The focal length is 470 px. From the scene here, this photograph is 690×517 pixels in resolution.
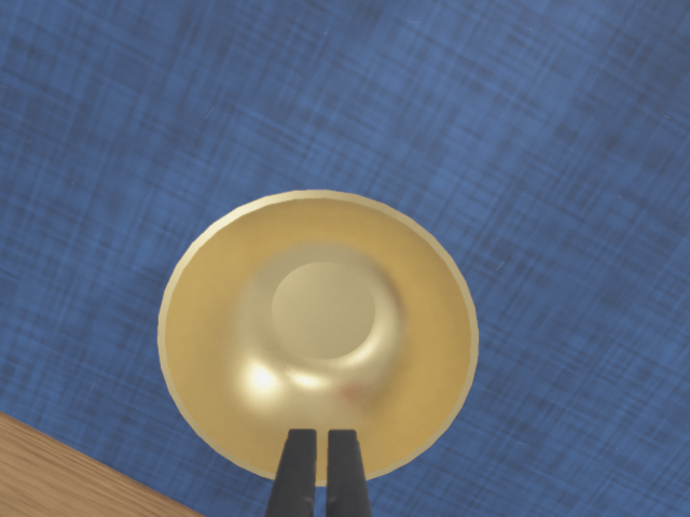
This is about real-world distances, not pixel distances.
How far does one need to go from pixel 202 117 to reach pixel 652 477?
305 millimetres

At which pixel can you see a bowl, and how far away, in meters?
(317, 331), 0.239 meters

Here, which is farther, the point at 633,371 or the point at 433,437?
the point at 633,371

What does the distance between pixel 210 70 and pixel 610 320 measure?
0.750 ft

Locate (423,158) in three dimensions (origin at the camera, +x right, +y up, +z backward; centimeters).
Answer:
(3.7, 4.7, -22.1)

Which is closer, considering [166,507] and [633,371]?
[633,371]

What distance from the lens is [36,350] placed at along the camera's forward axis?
0.25 metres

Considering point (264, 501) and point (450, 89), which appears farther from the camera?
point (264, 501)

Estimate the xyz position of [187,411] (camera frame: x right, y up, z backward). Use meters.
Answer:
(-0.067, -0.065, -0.201)

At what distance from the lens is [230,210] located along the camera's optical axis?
0.23 meters

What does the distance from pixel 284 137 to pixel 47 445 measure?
21.1 centimetres

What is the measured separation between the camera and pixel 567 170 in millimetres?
222

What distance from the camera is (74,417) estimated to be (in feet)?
0.84

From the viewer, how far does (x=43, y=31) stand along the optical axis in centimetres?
20.9

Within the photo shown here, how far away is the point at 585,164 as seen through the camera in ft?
0.73

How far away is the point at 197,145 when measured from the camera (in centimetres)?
22.1

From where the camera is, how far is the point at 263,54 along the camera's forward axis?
8.30 inches

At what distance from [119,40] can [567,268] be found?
0.23 metres
